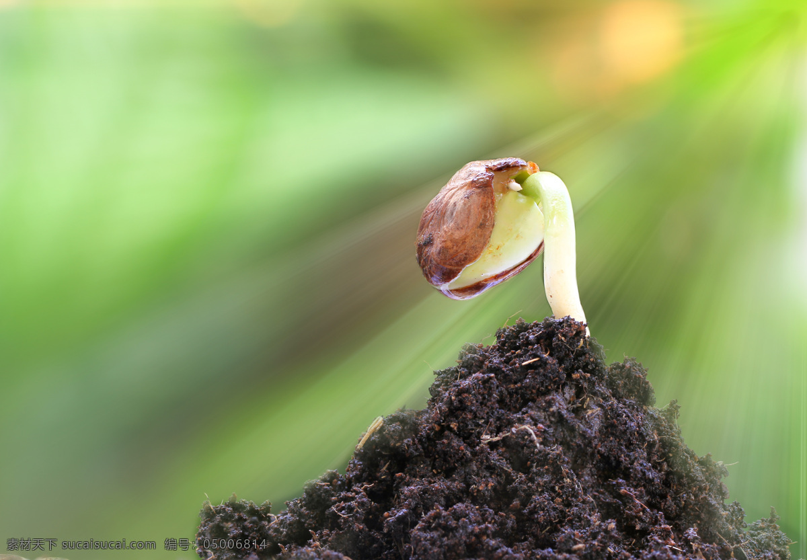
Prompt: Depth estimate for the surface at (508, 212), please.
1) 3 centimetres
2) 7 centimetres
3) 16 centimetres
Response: 2)

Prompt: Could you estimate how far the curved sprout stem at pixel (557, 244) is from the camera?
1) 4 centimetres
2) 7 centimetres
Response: 2)

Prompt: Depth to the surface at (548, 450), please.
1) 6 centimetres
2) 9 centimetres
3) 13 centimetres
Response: 1)

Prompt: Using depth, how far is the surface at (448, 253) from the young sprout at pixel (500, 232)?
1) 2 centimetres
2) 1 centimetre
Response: 2)

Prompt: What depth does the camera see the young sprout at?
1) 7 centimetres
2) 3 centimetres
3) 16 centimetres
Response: 1)

